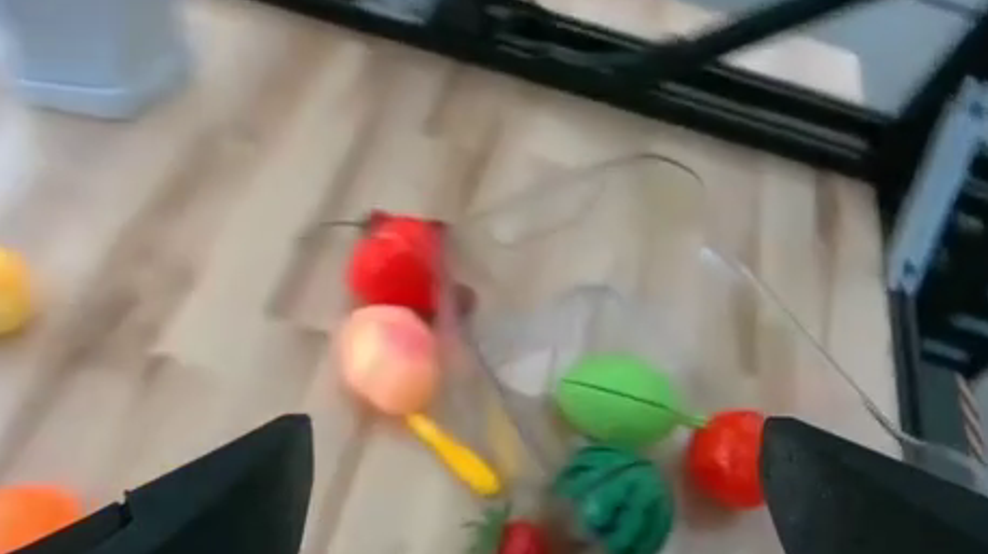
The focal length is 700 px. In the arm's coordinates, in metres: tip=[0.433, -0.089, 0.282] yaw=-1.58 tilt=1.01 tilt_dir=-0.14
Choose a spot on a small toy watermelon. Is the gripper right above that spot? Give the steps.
Small toy watermelon: pixel (611, 486)
Where the gripper would land: below the picture
Gap right in the picture ≈ 0.098 m
Gap up in the picture ≈ 0.089 m
Picture right, in the arm's axes = (cos(yaw), sin(yaw)) = (cos(-1.58), sin(-1.58)) = (-0.009, -1.000)
Picture up, in the arm's axes = (-sin(yaw), cos(yaw)) = (1.000, -0.009)
Move = gap right × picture right + gap up × picture up = 0.098 × (-0.009, -1.000) + 0.089 × (1.000, -0.009) = (0.088, -0.099) m
New position = tip + move = (0.433, -0.089) + (0.088, -0.099) = (0.521, -0.188) m
Length of the move = √(0.088² + (-0.099)²) = 0.132 m
Lined up (within 0.02 m)? 0.132 ≥ 0.02, so no
